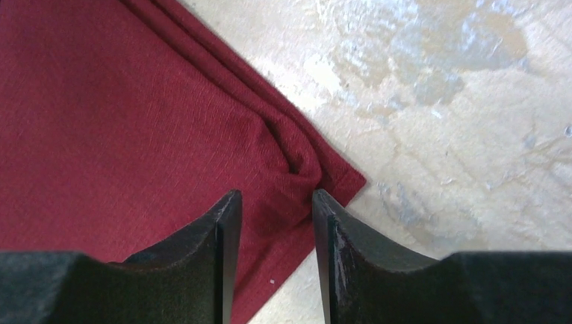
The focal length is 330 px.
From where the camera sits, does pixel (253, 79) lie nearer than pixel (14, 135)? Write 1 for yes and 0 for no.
1
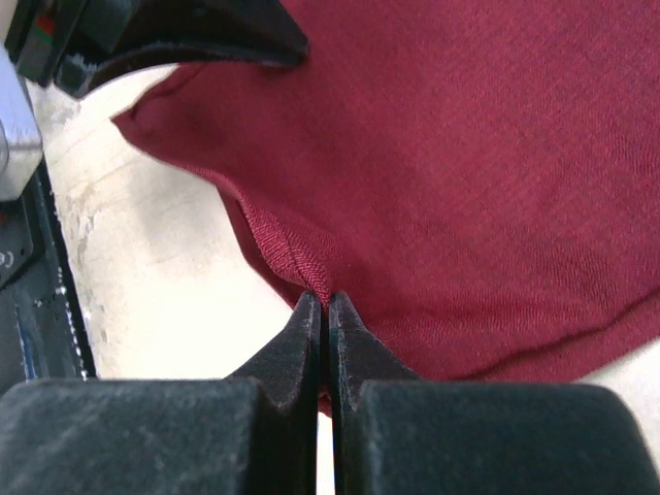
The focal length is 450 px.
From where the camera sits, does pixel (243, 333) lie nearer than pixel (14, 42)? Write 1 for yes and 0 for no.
0
